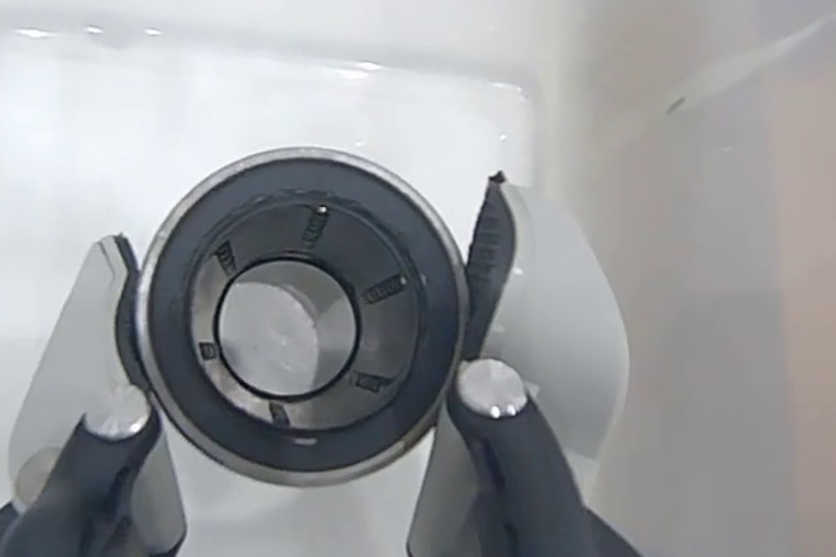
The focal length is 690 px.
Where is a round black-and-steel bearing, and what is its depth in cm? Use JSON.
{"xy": [187, 314], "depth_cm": 10.5}
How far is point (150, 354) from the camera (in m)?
0.10
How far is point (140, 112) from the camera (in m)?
0.18
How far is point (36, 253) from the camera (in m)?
0.17
